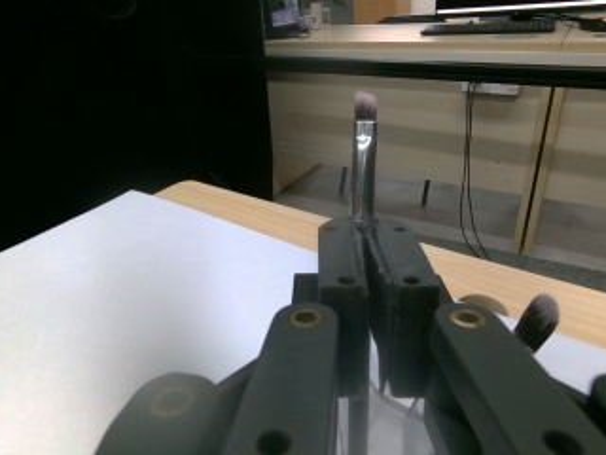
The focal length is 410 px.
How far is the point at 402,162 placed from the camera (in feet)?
5.100

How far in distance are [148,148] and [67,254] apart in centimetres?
116.6

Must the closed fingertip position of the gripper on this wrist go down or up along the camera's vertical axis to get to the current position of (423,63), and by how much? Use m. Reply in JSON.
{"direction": "up", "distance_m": 0.402}

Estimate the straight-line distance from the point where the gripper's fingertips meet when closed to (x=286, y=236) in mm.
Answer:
435

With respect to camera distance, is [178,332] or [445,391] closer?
[445,391]

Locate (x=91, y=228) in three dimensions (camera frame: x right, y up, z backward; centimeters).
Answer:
(-28.4, -0.1, -56.7)

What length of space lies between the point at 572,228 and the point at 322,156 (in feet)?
3.483

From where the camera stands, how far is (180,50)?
4.783ft

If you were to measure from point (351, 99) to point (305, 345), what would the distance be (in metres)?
1.567

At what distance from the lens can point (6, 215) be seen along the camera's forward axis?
123.6 cm

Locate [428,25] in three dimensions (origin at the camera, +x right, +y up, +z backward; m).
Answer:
(0.471, 0.753, -1.504)

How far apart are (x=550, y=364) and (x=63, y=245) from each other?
21.72 inches

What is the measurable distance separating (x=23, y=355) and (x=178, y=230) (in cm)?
21.7

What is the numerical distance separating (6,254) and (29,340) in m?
0.190

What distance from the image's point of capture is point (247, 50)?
1.337 metres

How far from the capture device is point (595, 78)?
802 mm

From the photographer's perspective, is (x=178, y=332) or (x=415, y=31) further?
(x=415, y=31)

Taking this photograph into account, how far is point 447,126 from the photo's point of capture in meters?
1.390

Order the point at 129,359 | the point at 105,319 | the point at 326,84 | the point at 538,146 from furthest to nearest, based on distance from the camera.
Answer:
the point at 326,84
the point at 538,146
the point at 105,319
the point at 129,359

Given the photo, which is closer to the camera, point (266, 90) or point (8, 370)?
point (8, 370)

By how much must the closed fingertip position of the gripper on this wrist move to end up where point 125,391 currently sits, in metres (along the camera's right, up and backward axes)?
(-0.154, -0.121, -0.219)

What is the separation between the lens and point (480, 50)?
1.155 m

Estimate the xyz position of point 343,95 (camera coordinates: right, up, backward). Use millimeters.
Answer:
(156, 498, -1546)

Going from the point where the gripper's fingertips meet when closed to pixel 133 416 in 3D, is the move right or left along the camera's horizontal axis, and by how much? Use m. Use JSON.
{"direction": "left", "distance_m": 0.037}

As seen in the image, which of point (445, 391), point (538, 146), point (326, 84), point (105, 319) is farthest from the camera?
point (326, 84)

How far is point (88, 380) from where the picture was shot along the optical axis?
0.345 m

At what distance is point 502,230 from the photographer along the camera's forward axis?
1.612 meters
